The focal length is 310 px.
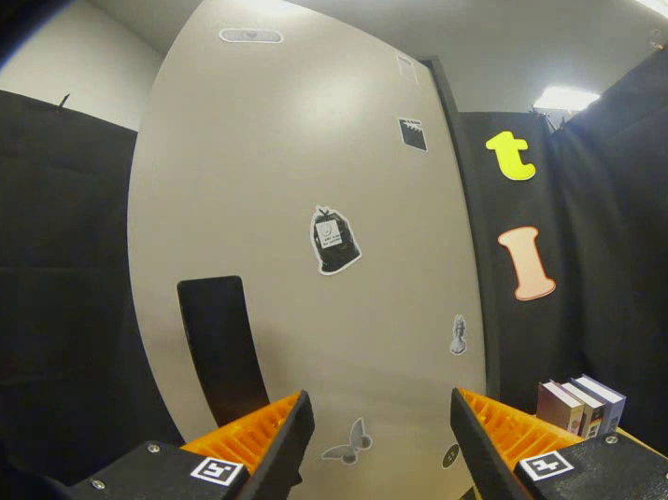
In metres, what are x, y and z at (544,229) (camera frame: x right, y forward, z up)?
(0.807, 0.986, 0.107)

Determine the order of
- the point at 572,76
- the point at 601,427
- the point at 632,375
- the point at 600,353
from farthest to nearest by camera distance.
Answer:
1. the point at 572,76
2. the point at 600,353
3. the point at 632,375
4. the point at 601,427

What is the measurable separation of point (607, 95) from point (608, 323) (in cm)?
95.5

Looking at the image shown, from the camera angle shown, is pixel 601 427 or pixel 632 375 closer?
pixel 601 427

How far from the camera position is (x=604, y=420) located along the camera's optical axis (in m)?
0.285

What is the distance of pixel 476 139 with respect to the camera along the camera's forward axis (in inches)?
45.53

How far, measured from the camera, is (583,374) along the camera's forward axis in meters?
0.760

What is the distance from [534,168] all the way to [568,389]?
41.56 inches

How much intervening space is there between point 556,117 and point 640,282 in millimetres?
1031

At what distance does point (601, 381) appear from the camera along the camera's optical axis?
2.188 feet

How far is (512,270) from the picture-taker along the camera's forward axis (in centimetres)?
98.3

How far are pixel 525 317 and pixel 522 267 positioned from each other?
0.715ft

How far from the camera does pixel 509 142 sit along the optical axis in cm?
111.5

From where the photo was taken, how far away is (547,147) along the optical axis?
3.494ft

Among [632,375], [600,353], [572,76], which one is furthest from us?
[572,76]

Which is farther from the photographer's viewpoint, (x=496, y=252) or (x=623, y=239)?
(x=496, y=252)

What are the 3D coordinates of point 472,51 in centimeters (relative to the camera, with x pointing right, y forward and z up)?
(98.2, 173.7, 184.0)

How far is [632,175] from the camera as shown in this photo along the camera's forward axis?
0.592 metres

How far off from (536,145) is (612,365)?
1110 mm

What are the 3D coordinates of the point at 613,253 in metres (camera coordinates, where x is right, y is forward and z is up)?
(0.947, 0.727, 0.004)

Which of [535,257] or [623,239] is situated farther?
[535,257]

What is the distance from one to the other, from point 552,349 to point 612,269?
0.411 meters

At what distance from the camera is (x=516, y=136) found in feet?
3.654
